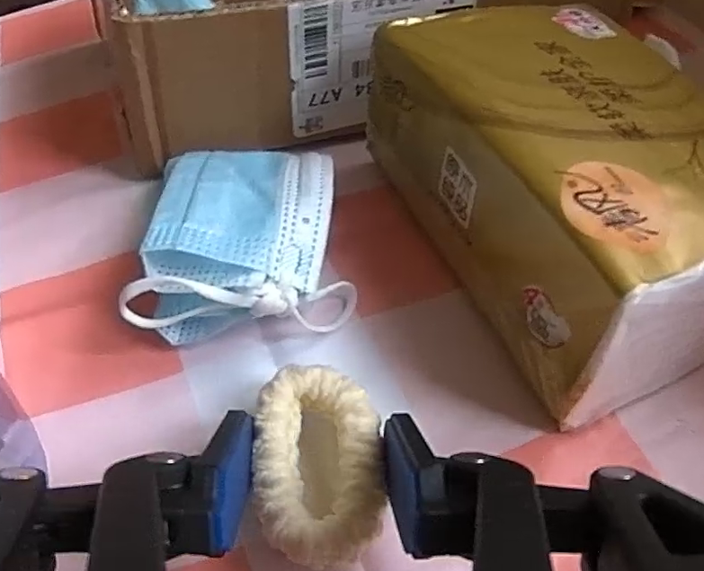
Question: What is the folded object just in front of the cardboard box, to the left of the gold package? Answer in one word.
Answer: Mask

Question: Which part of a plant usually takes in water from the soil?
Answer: The roots

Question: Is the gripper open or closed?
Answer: The gripper is partly open, with its jaws on either side of a fuzzy cream-coloured ring.

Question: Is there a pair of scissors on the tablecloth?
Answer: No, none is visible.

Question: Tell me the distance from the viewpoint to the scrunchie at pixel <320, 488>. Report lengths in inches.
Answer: It's roughly 5.4 inches from the lens.

